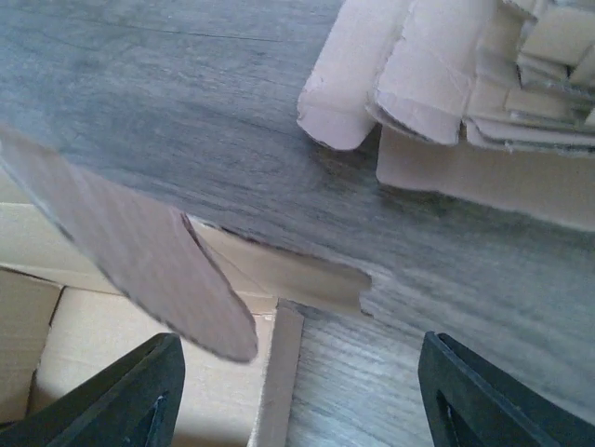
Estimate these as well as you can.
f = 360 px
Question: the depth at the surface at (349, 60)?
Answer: 26.2cm.

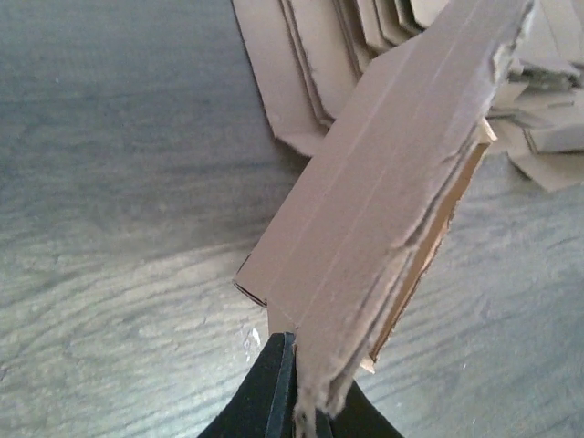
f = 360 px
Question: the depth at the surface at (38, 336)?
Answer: 23.1cm.

